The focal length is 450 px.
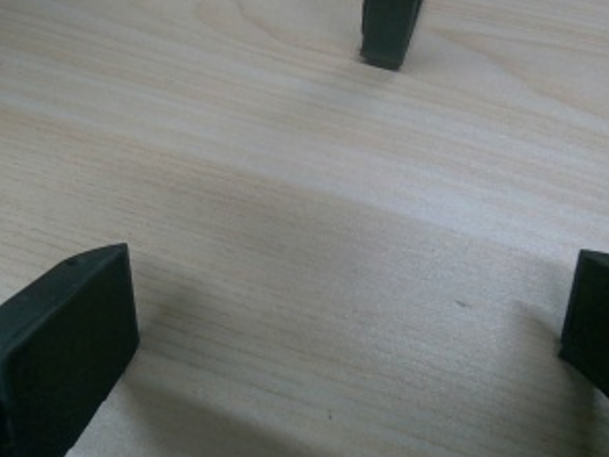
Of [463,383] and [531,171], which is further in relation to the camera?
[531,171]

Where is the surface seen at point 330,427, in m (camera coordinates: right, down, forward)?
(0.007, 0.053, 0.118)

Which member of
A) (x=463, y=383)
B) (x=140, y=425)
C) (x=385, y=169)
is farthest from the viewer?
(x=385, y=169)

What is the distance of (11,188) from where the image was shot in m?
0.150

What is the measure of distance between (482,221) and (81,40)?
0.172 m

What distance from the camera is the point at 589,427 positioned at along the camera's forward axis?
0.118 metres

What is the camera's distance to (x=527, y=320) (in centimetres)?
13.1

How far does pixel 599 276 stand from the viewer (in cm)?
8.9

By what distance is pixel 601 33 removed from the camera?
0.627 ft

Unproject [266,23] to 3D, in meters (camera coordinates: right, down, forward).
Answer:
(-0.016, -0.087, 0.190)

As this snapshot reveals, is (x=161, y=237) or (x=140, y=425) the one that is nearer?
(x=140, y=425)

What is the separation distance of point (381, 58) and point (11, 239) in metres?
0.146

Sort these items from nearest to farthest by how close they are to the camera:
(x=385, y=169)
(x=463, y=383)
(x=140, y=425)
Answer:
(x=140, y=425)
(x=463, y=383)
(x=385, y=169)

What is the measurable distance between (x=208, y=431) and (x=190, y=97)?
11.7 cm

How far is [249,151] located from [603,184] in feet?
0.408

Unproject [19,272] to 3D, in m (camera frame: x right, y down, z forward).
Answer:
(-0.088, 0.014, 0.137)

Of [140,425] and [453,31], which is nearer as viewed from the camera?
[140,425]

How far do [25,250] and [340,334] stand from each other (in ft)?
0.334

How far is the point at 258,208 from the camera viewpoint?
5.84 inches

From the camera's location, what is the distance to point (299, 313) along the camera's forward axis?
133 mm

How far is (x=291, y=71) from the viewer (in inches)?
6.97

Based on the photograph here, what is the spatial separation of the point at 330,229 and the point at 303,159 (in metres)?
0.029

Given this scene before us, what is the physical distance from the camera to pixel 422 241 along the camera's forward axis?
0.144m
